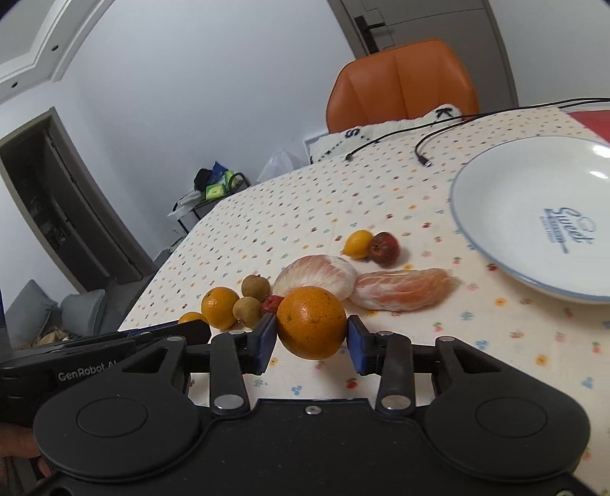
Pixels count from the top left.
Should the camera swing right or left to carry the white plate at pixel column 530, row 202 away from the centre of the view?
left
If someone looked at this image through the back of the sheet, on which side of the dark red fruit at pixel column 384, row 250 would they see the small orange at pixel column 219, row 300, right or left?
right
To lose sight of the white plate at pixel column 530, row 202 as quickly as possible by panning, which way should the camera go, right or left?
left
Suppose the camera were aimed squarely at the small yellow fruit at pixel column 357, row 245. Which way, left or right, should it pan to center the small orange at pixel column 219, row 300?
left
